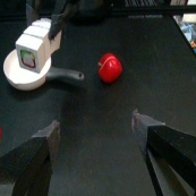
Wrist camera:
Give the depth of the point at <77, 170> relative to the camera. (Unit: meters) 0.319 m.
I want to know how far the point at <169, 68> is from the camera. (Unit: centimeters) 47.8 cm.
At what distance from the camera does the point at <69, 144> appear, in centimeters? 34.9 cm.
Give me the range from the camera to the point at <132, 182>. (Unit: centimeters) 30.9 cm.
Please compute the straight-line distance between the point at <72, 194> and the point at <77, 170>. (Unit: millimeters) 34 mm.
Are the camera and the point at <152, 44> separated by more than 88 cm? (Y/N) N.
